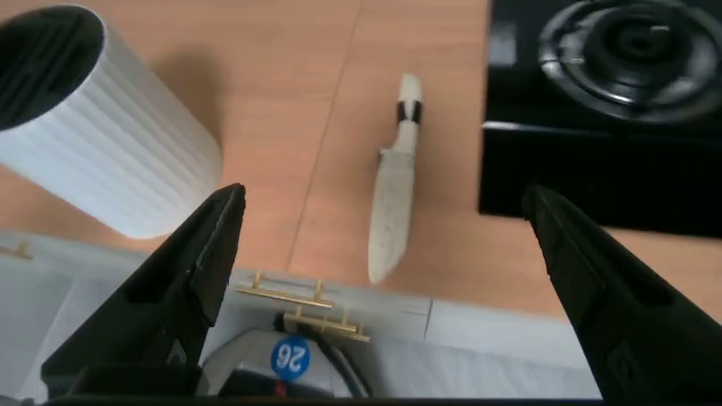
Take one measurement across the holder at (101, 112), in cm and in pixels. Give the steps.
Actual size ≈ 13.6 cm
Edge pixels: (33, 181), (147, 67)
Size in the image = √((147 - 33)² + (181 - 67)²) = 161 px
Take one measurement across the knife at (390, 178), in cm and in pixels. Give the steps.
Actual size ≈ 4.3 cm
Edge pixels: (377, 177), (414, 181)
Size in the image = √((414 - 377)² + (181 - 177)²) = 37 px
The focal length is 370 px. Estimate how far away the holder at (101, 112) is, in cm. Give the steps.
Depth = focal length · actual size / size in the image = 370 · 13.6 / 161 = 31.3 cm
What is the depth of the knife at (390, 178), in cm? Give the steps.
Depth = focal length · actual size / size in the image = 370 · 4.3 / 37 = 43.0 cm
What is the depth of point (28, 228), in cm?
47.1
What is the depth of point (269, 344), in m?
1.11
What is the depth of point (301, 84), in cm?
51.9
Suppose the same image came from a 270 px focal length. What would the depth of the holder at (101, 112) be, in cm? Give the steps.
Depth = focal length · actual size / size in the image = 270 · 13.6 / 161 = 22.8 cm
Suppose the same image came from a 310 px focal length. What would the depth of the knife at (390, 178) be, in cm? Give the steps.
Depth = focal length · actual size / size in the image = 310 · 4.3 / 37 = 36.0 cm
